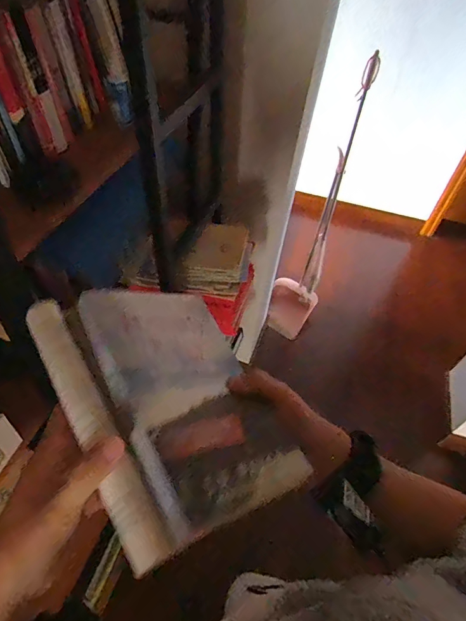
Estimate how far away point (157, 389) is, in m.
0.273
